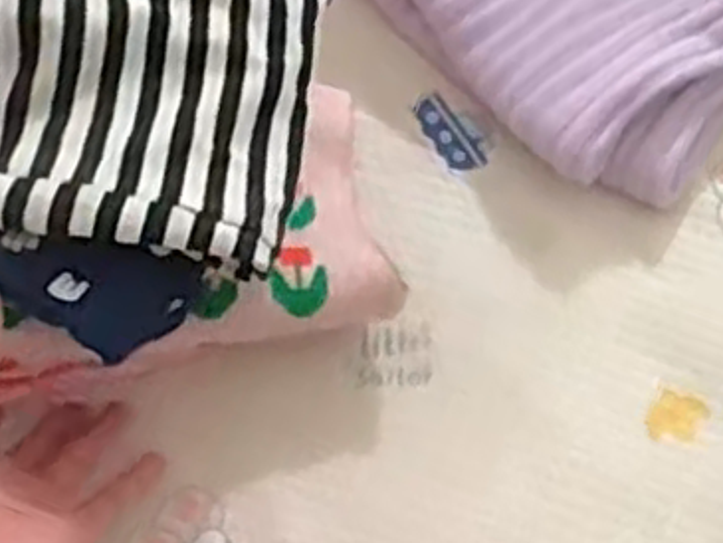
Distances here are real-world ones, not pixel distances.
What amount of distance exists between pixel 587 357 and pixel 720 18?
188 mm

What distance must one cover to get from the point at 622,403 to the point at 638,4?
20.2cm

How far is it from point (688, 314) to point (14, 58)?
1.071 feet

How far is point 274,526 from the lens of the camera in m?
0.56

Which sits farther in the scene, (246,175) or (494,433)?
(494,433)

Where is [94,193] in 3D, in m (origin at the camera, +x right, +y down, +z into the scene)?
(-0.099, -0.031, 0.477)

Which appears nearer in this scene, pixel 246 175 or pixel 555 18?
pixel 246 175

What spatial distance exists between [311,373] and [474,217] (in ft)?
0.36

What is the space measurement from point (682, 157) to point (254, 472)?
0.25 m

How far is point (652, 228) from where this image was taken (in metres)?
0.60

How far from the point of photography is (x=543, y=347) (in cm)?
57.8

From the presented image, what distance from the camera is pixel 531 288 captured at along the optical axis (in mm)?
590

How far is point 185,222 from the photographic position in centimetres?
47.9

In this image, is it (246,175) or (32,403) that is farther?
(32,403)

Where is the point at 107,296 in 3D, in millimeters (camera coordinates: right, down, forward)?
(-96, 8, 492)

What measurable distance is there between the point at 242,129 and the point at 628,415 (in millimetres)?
225

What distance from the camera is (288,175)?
0.52m

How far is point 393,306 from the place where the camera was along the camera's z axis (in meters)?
0.55

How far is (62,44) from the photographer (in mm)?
495

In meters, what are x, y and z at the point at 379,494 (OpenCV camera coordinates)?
(0.010, 0.100, 0.565)

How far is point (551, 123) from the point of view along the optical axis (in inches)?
22.84
